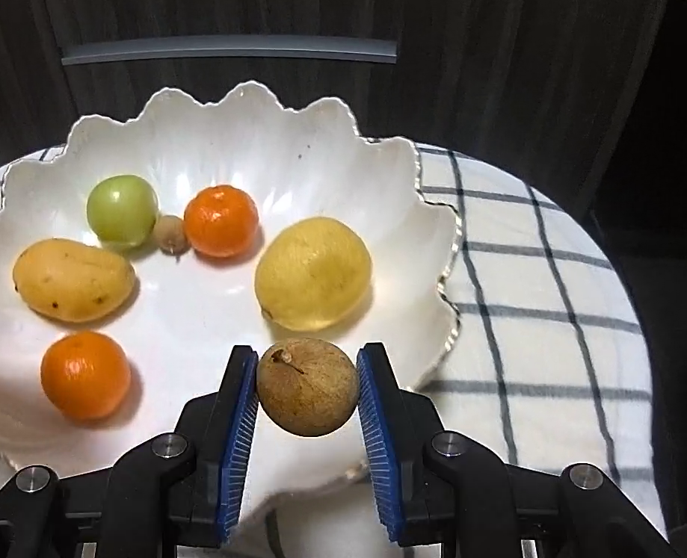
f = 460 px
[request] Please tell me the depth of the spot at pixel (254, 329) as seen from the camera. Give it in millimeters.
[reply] 255 millimeters.
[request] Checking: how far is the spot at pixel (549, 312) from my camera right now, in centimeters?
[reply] 27.6 centimeters.
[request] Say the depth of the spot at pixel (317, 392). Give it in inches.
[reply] 4.2 inches.
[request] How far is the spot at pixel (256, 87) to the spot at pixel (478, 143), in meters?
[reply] 0.554 meters.
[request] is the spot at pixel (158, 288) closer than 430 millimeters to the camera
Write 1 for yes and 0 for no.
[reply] 1
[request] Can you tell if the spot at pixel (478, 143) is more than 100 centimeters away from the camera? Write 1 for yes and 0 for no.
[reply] 0
